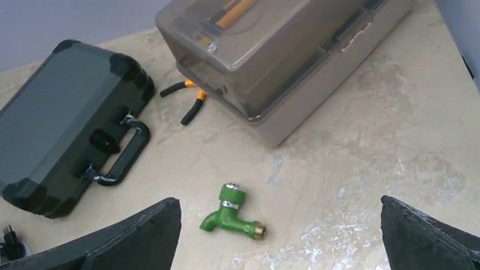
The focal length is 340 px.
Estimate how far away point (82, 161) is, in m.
0.597
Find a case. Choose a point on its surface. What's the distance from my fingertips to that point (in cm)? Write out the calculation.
Where the fingertips would meet: at (278, 208), depth ~ 14.8 cm
Case: at (49, 129), depth ~ 58.6 cm
Ahead = object depth - fingertip depth = 58.6 - 14.8 = 43.8 cm
Right of the fingertips ~ -40.9 cm
Down from the fingertips ~ -6.0 cm
Total distance = sqrt(ahead**2 + right**2 + down**2) = sqrt(43.8**2 + (-40.9)**2 + (-6.0)**2) = 60.2 cm
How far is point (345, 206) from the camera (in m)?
0.509
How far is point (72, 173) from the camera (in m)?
0.588
